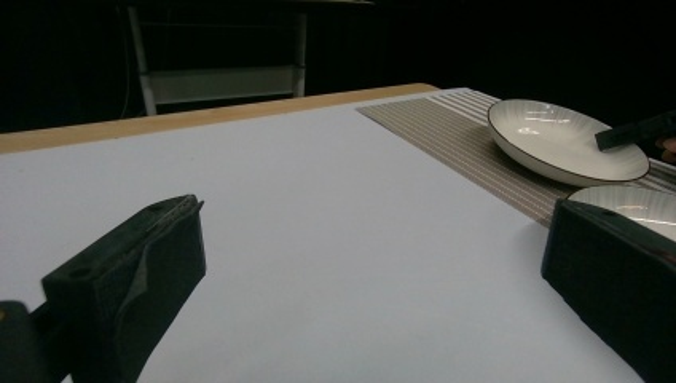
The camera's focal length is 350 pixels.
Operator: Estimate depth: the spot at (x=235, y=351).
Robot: 18.5 cm
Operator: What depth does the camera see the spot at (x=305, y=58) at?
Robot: 174.6 cm
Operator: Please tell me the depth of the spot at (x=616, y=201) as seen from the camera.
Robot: 30.6 cm
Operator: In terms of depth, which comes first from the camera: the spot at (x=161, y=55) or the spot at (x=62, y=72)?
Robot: The spot at (x=62, y=72)
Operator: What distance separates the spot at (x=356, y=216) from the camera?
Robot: 29.8 cm
